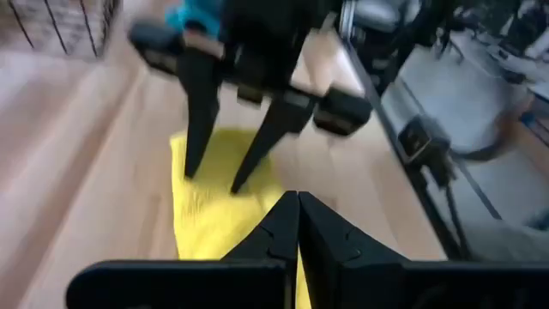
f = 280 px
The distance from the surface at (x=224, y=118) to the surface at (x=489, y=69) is 482.9 centimetres.
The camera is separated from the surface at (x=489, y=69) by 386.1 centimetres.
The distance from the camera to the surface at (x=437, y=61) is 364.0 centimetres.
